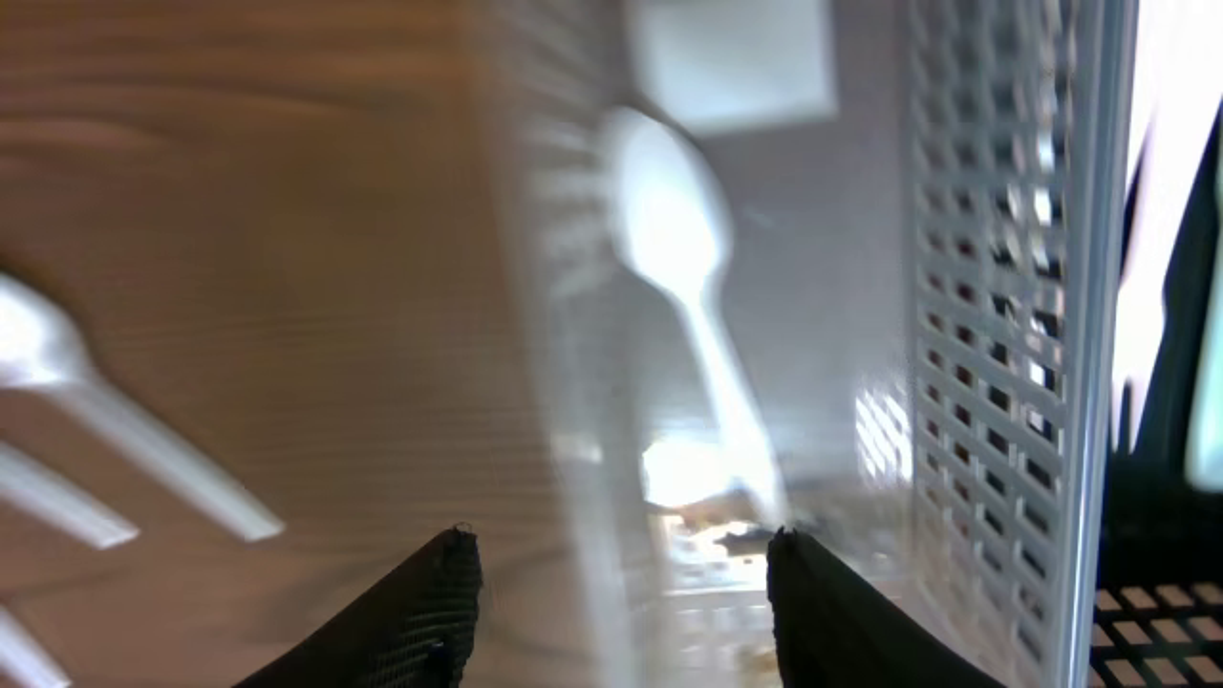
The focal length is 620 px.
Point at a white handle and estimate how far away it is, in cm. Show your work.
Position in the image: (90, 400)
Opposite edges: (68, 382), (270, 536)
Apparent span = sqrt((270 - 68)^2 + (536 - 382)^2) = 254 px
Actual span: about 11.0 cm
Depth = focal length * actual span / apparent span = 620 * 11.0 / 254 = 26.9 cm
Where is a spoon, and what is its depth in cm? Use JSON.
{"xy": [673, 237], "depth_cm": 23.3}
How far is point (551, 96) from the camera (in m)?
0.225
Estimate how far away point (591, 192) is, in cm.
23.2
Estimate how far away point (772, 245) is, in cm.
23.2
